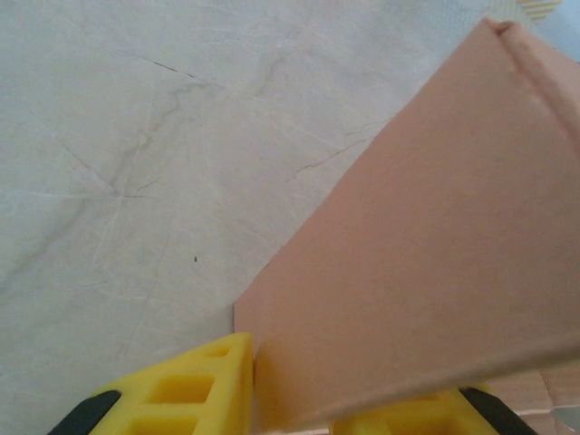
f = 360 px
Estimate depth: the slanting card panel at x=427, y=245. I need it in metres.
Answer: 0.055m
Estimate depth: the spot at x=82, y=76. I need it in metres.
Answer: 0.134m
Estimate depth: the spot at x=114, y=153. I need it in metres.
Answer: 0.125m
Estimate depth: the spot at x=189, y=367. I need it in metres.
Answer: 0.072m
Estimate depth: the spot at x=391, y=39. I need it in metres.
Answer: 0.272m
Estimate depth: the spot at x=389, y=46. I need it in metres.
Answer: 0.263m
